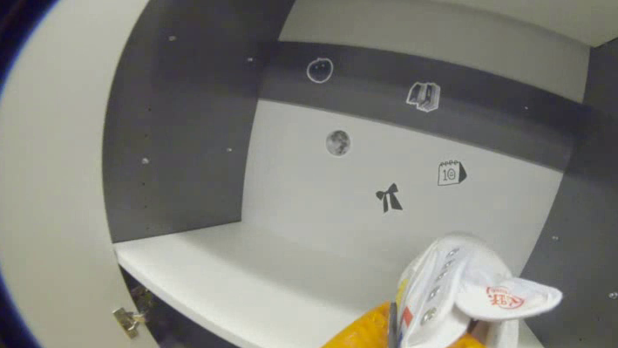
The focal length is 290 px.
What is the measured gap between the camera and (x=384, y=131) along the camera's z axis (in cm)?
37.9

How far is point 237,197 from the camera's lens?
0.497m

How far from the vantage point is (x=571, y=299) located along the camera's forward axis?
0.498 feet

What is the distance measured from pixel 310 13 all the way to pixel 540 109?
407mm

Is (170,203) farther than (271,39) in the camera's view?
No

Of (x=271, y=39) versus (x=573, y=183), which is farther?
(x=271, y=39)

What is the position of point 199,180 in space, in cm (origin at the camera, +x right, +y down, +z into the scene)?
(-16.6, 0.8, 39.4)

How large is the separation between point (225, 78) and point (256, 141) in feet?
0.477

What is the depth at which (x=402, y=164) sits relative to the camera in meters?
0.374

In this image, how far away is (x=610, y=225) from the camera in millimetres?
131

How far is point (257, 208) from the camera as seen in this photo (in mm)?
502

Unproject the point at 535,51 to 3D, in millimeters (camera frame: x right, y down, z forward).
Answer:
(295, -212, 260)

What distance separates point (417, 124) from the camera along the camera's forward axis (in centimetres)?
35.6

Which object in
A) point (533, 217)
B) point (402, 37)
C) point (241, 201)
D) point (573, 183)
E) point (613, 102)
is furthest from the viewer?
point (241, 201)

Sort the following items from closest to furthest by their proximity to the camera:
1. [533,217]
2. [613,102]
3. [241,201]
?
[613,102]
[533,217]
[241,201]

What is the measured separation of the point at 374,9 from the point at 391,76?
0.142 metres

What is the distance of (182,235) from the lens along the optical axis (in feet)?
1.214

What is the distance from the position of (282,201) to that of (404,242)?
0.215 meters

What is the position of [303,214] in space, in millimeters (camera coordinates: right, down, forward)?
(-10, 74, 459)

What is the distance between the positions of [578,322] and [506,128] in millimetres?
290

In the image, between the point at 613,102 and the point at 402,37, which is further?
the point at 402,37

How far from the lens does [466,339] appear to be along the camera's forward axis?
0.268 feet

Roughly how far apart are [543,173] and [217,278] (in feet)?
1.446
